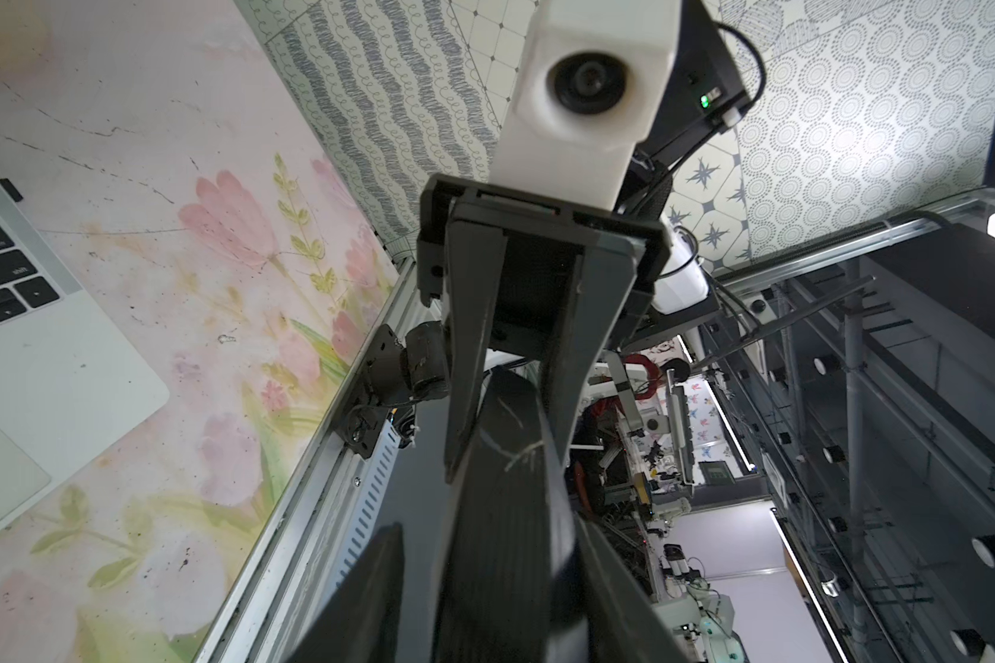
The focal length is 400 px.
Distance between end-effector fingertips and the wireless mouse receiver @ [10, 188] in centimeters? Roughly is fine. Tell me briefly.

39 centimetres, roughly.

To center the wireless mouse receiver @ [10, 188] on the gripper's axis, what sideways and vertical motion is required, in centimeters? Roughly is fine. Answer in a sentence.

Move 32 centimetres to the left and 4 centimetres up.

